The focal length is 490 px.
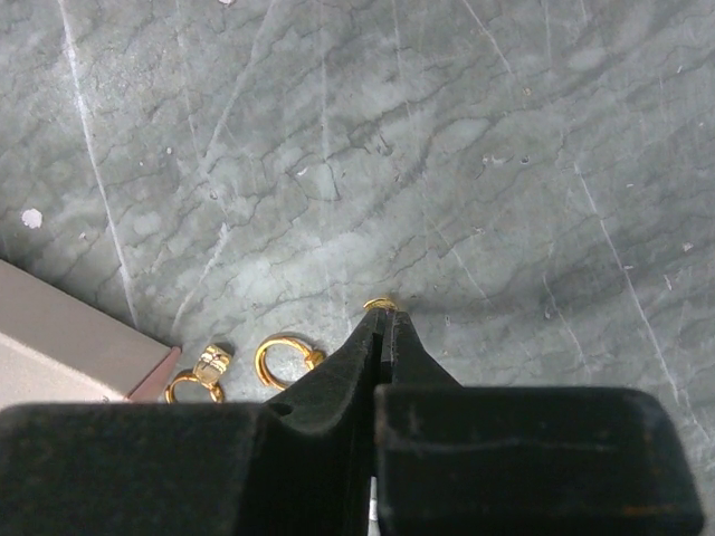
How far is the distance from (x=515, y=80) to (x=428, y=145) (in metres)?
0.03

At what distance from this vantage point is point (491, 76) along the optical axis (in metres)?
0.13

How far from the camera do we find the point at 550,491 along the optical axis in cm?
3.0

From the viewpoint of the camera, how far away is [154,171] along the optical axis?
6.20 inches

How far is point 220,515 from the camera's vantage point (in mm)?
32

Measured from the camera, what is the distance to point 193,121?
0.493ft

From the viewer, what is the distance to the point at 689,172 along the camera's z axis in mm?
129

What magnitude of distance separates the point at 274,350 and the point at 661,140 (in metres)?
0.14

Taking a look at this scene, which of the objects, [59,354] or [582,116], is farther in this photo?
[59,354]

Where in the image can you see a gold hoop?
(288, 357)

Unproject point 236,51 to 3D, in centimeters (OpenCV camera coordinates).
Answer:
(-3.4, -6.2, 14.2)

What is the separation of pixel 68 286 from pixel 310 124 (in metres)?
0.10

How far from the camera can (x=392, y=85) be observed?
0.448ft

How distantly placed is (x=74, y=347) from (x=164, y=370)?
0.03 metres

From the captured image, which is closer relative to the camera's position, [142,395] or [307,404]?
[307,404]

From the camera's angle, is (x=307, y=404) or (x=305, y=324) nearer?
(x=307, y=404)

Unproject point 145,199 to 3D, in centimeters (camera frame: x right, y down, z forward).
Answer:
(-6.7, -2.2, 16.1)

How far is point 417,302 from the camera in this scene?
0.16 m

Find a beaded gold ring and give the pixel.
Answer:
(201, 377)
